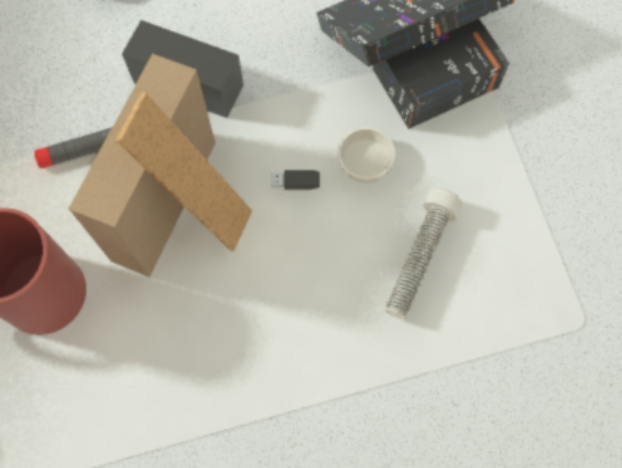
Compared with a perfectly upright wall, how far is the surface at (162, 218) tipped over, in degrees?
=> 0 degrees.
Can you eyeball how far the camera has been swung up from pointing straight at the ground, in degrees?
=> 19 degrees.
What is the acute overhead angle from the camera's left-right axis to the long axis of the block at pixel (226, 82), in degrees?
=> 22 degrees.
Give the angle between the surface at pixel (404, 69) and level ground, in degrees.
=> 1 degree.
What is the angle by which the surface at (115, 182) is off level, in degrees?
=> 0 degrees.
